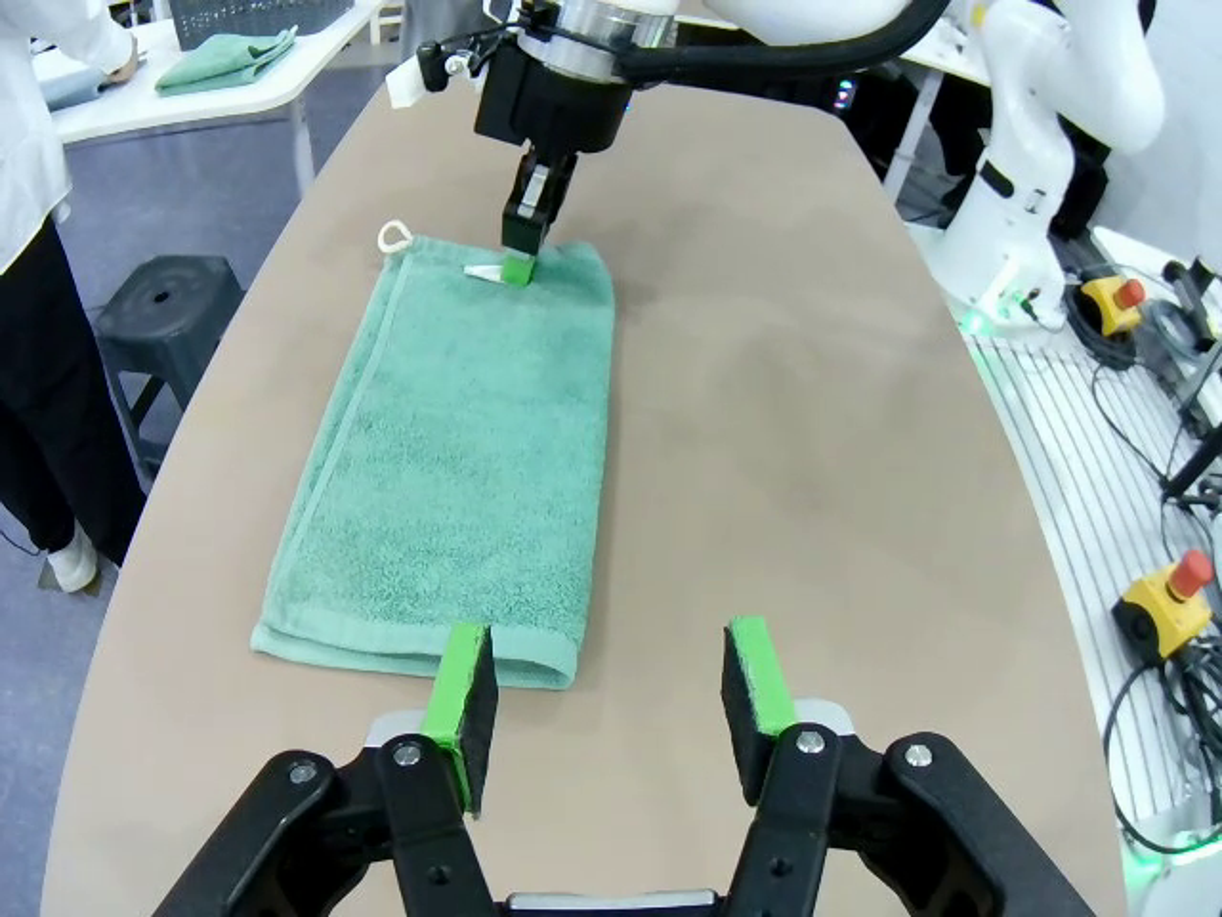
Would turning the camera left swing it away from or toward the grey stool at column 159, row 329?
toward
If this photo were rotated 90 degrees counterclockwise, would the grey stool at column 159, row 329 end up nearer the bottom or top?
bottom
